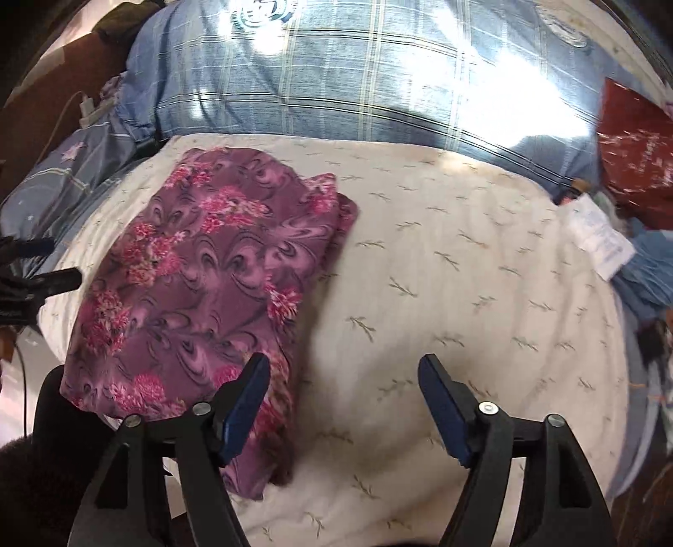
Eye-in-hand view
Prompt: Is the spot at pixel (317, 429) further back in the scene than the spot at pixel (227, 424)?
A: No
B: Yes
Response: B

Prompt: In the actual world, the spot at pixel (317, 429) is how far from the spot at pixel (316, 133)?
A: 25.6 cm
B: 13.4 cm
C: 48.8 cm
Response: C

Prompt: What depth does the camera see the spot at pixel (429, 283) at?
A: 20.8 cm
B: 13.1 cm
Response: A

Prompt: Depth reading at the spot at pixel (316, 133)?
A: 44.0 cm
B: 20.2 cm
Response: A

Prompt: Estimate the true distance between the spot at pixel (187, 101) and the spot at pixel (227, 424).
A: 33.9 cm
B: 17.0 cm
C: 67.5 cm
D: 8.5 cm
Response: C

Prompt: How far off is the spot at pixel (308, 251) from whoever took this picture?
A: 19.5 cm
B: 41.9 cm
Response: A

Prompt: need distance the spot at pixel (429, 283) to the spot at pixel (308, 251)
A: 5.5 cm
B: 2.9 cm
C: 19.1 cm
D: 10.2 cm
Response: D

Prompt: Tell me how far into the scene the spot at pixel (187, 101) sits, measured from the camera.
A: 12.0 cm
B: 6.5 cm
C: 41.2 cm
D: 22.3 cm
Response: C

